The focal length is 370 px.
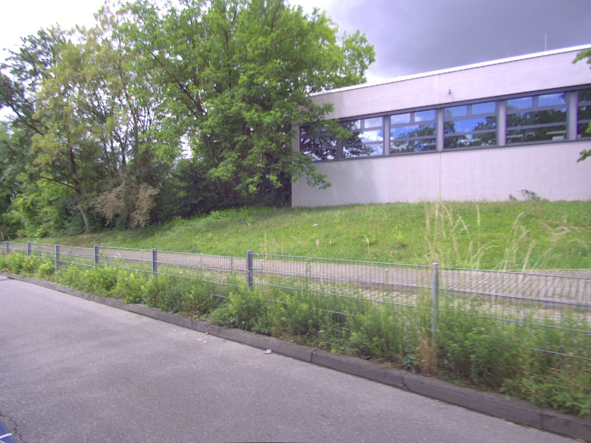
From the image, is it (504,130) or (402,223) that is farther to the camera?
(504,130)

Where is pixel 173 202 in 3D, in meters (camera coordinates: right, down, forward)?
(-8.46, -1.24, 24.93)

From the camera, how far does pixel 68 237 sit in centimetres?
2814

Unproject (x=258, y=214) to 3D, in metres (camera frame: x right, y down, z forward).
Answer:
(-2.35, -0.42, 22.95)

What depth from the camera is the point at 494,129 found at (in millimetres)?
20976

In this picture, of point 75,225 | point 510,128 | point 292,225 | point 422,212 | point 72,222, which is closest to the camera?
point 422,212

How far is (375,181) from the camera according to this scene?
77.6 ft

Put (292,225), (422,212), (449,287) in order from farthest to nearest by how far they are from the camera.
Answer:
(292,225)
(422,212)
(449,287)

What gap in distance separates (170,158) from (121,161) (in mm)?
8449

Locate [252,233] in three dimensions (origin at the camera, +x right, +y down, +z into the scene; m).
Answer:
(-2.07, 0.55, 17.43)

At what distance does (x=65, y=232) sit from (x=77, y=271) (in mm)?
22909

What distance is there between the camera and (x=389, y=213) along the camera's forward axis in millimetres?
15999

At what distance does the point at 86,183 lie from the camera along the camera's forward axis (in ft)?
102

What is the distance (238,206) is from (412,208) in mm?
13661

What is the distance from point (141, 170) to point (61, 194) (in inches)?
604

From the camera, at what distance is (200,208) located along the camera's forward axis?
2489 cm

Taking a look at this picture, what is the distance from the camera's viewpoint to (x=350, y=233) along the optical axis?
47.2 ft

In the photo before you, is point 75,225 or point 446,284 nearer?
point 446,284

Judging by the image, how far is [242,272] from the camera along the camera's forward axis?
1046 centimetres

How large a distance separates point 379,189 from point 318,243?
1077 centimetres

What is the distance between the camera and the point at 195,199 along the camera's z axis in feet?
80.3

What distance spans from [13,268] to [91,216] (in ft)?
56.3
